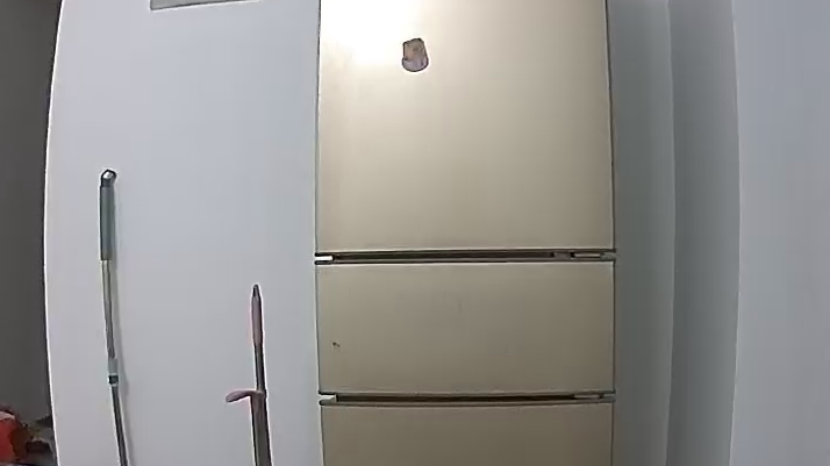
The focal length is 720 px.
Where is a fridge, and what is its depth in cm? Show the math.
Pixel: (465, 250)
Opposite edges: (317, 190), (611, 193)
Size in pixels = √((611 - 317)² + (193 - 190)²) = 294 px
Actual size ≈ 51.5 cm
Depth = focal length · actual size / size in pixels = 720 · 51.5 / 294 = 126.1 cm
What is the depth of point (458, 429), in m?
1.25
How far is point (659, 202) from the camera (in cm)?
175.7
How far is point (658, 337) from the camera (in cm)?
177.9
